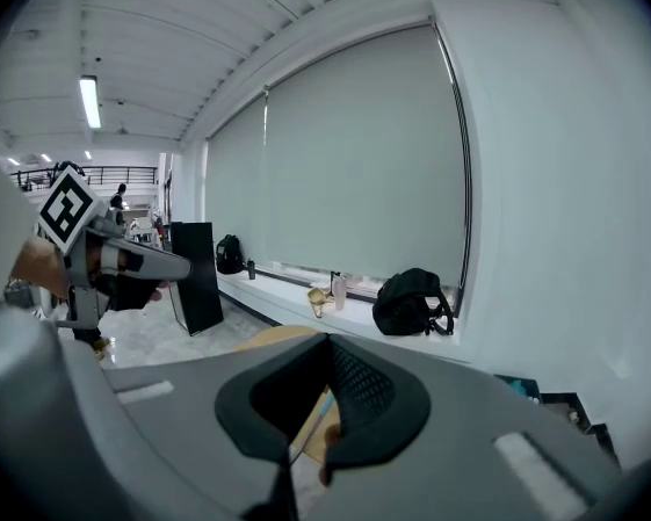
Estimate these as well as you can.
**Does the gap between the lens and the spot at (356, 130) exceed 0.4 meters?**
Yes.

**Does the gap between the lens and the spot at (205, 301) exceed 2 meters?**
No.

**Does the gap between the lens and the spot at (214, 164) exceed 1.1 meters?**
Yes.

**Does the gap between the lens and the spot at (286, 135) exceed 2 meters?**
No.

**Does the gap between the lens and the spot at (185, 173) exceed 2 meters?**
Yes.

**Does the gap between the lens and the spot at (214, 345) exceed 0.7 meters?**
Yes.

